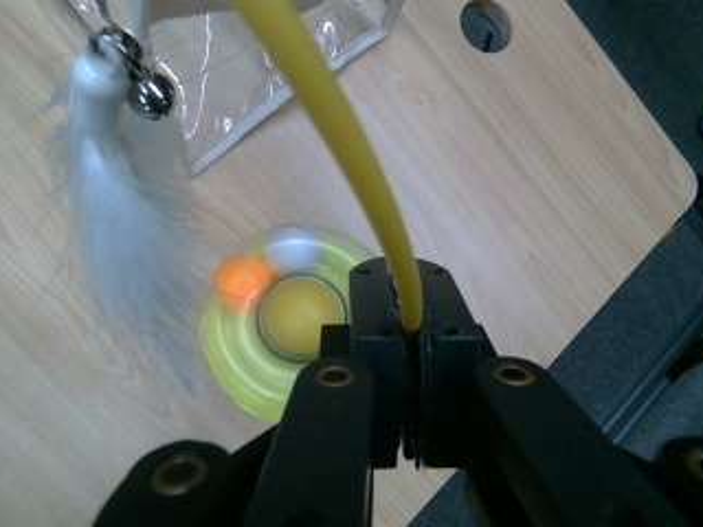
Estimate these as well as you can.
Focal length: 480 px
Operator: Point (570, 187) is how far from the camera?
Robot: 41.5cm
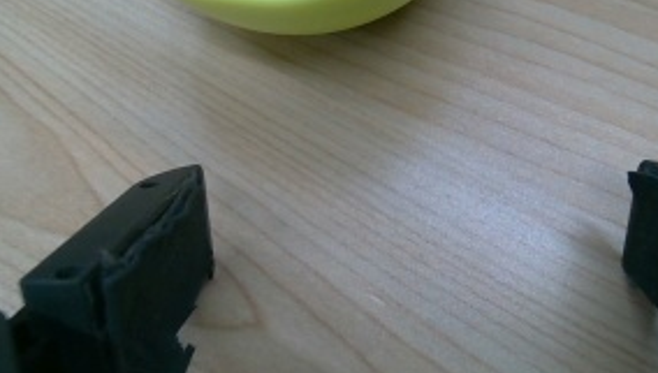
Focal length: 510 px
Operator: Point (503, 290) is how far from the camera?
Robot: 9.7cm
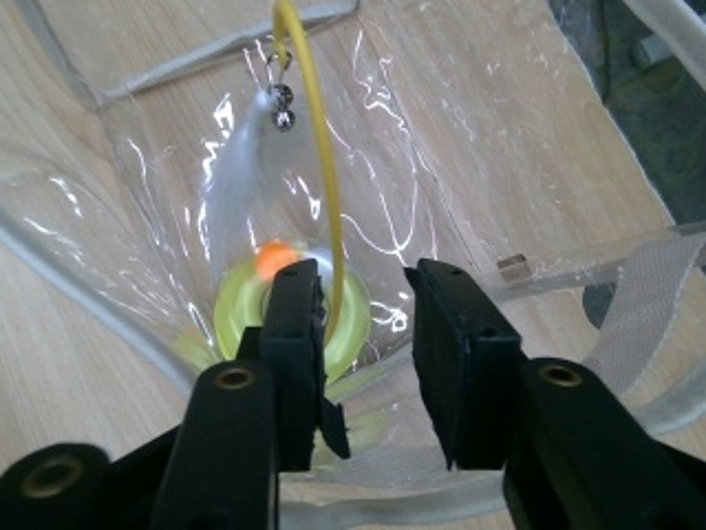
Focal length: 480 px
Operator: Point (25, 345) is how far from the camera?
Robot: 27.2cm
